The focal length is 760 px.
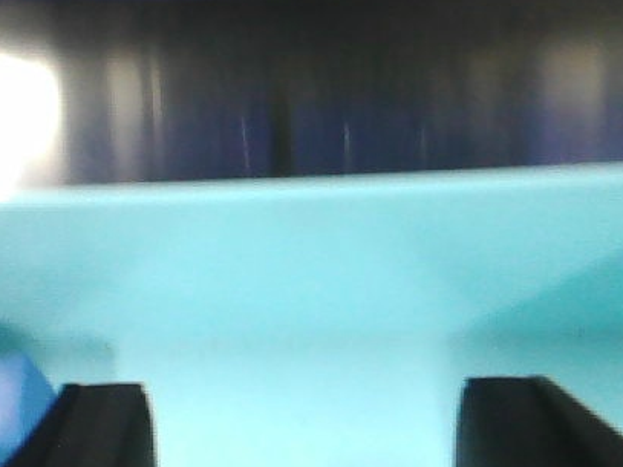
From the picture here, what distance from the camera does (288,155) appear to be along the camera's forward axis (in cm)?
39.3

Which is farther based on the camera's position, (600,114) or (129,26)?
(129,26)

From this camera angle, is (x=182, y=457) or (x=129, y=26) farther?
(x=129, y=26)

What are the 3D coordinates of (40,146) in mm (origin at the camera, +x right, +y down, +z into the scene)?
(-146, -47, 403)

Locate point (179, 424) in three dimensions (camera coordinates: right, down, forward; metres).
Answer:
(-0.054, 0.078, 0.308)

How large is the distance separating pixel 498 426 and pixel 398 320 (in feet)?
0.701

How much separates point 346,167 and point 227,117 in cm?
7.4

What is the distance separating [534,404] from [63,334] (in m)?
0.251

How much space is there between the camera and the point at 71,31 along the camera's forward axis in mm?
458

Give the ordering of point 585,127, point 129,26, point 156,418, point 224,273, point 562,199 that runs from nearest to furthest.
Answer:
point 562,199 < point 224,273 < point 156,418 < point 585,127 < point 129,26

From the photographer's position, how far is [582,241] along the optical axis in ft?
0.897

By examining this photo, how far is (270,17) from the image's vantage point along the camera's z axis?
461 millimetres

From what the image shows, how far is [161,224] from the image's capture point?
259 mm

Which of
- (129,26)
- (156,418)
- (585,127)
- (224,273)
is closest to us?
(224,273)

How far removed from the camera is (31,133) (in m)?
0.408

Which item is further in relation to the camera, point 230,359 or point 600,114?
point 600,114

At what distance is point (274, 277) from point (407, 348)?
0.076m

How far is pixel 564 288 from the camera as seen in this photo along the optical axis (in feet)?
0.976

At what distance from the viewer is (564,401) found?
102 millimetres

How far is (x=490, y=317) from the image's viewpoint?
0.313 m

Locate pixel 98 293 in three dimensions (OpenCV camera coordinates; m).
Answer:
(-0.082, 0.023, 0.290)

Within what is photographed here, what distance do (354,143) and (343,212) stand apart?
0.146 m

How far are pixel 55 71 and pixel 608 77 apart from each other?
1.024 feet
